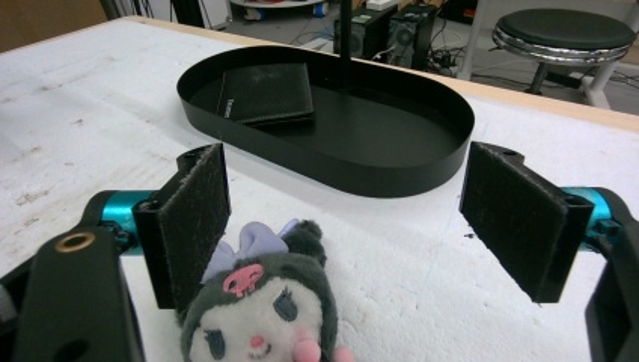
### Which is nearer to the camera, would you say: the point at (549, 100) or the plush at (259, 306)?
the plush at (259, 306)

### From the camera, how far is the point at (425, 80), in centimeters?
approx. 31.7 centimeters

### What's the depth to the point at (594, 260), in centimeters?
approx. 19.8 centimeters

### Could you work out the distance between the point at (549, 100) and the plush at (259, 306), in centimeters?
approx. 37.7 centimeters

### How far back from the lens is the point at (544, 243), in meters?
approx. 0.074 meters

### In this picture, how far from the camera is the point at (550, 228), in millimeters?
approx. 72 millimeters

